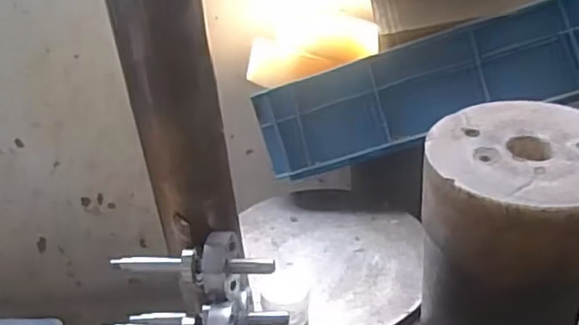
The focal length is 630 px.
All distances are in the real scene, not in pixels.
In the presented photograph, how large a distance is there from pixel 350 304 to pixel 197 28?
1.218 ft

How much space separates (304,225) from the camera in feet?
2.577

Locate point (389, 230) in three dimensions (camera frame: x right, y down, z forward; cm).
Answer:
(12.1, 8.3, 77.1)

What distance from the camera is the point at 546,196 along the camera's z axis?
1.403ft

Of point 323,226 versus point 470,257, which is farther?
point 323,226

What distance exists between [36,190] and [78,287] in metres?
0.242

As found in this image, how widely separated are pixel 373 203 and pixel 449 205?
15.26 inches

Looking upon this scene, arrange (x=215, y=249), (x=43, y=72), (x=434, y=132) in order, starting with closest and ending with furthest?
(x=215, y=249), (x=434, y=132), (x=43, y=72)

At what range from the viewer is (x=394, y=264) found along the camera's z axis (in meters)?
0.718

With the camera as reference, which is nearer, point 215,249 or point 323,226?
point 215,249

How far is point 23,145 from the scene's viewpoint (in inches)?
45.29

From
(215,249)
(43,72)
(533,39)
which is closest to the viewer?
(215,249)

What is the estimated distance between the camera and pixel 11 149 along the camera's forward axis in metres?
1.153

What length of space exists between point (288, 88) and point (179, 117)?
14.13 inches

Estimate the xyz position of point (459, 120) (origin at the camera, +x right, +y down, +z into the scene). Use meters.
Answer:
(0.137, -0.034, 0.522)

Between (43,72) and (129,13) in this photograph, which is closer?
(129,13)

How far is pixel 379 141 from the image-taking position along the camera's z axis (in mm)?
780

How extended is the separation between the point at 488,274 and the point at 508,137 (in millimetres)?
106

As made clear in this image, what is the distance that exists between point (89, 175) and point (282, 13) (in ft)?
1.612

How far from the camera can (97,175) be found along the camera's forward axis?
3.940 feet

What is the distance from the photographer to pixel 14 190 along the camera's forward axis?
119.7 centimetres

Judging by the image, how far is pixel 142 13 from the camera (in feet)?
1.338

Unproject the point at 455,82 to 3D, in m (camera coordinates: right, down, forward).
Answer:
(0.195, -0.094, 0.761)
